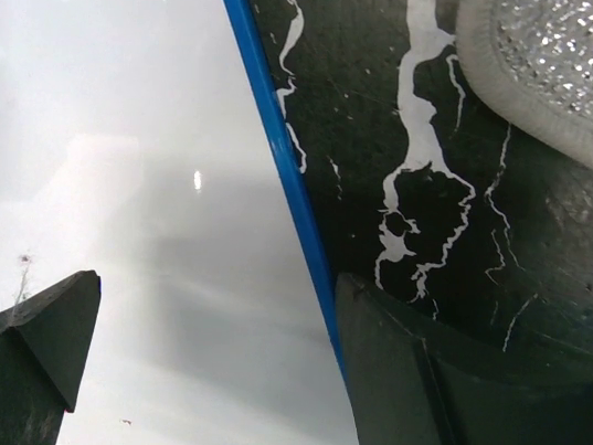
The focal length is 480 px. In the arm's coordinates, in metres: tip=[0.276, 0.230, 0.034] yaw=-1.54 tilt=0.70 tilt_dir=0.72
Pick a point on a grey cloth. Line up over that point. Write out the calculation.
Grey cloth: pixel (581, 29)
Where the gripper would land: (243, 260)
Offset right in the picture ≈ 0.082 m
Offset up in the picture ≈ 0.073 m
Picture right, in the arm's axes = (cos(yaw), sin(yaw)) = (cos(-1.54), sin(-1.54)) = (0.031, -1.000)
Picture up, in the arm's axes = (-sin(yaw), cos(yaw)) = (1.000, 0.031)
Move = offset right × picture right + offset up × picture up = 0.082 × (0.031, -1.000) + 0.073 × (1.000, 0.031) = (0.076, -0.080) m
Target = tip + move = (0.276, 0.230) + (0.076, -0.080) = (0.352, 0.150) m
Length of the move = √(0.076² + (-0.080)²) = 0.110 m
Already lined up (within 0.02 m)? 0.110 ≥ 0.02, so no
